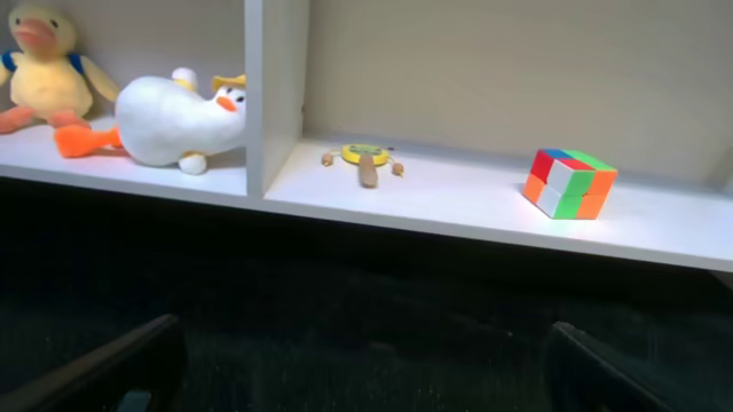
Q1. Does the TCP fall short of the little toy located at column 365, row 160 after 14 cm along its heading?
A1. yes

